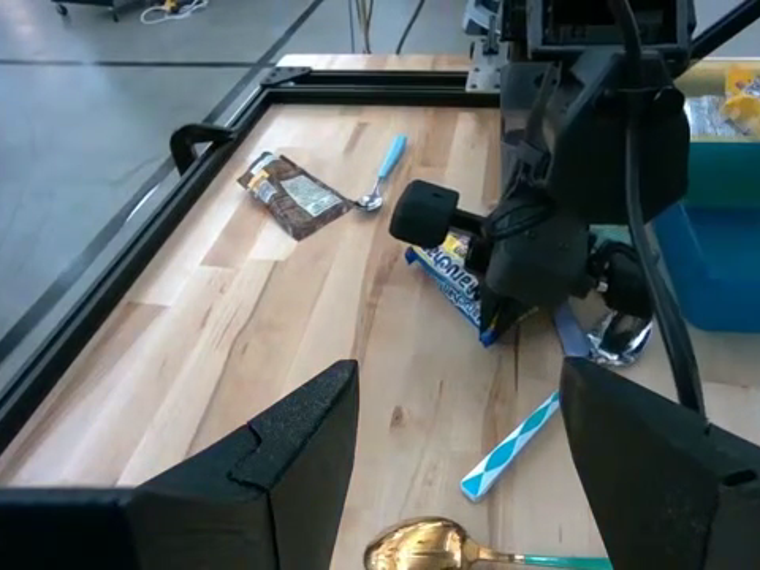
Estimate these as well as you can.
Operator: Tool tip moves 100 millimetres along its heading. Still short of the spoon at column 423, row 545 afterwards? Format: JSON
Robot: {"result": true}
Operator: How far sideways must you move the gripper to be aligned with the spoon at column 423, row 545 in millimeters? Format: JSON Positive means left.
Robot: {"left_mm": 6}
